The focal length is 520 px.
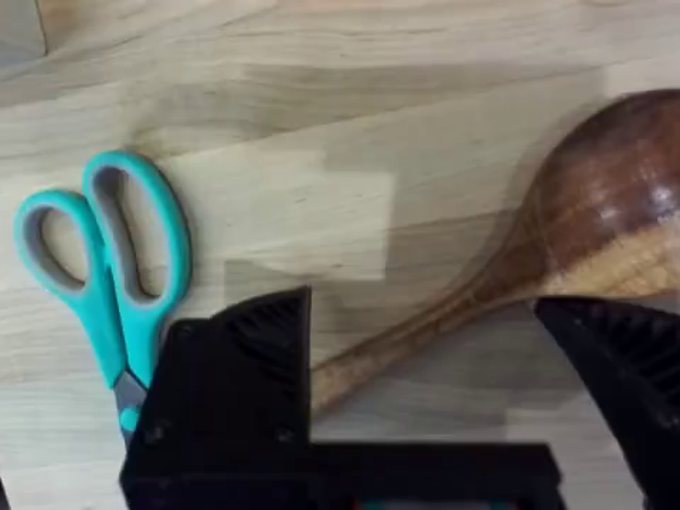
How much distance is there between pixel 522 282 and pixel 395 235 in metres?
0.05

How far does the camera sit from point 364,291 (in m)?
0.22

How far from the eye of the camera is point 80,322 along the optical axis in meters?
0.24

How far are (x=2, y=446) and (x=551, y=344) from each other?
0.27 metres

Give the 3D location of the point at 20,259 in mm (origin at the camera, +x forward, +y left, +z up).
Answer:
(234, 150, -2)

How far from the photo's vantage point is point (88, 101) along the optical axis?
0.21 m

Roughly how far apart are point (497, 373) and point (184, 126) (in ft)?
0.54

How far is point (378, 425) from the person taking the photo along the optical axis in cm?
23.0

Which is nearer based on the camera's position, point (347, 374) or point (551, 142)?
point (551, 142)

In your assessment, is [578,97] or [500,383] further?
[500,383]

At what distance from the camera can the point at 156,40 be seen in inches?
8.11

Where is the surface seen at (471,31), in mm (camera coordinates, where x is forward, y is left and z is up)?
(193, -48, 82)

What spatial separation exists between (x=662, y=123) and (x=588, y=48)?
0.04 metres

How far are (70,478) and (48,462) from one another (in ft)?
0.04

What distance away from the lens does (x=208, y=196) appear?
0.712 ft

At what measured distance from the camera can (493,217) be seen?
0.20m

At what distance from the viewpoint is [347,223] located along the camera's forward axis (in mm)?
212

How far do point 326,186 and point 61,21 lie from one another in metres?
0.13

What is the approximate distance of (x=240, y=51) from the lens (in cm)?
20.3

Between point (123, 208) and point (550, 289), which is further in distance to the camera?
point (123, 208)

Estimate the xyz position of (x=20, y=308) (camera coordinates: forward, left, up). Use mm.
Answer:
(240, 153, -25)
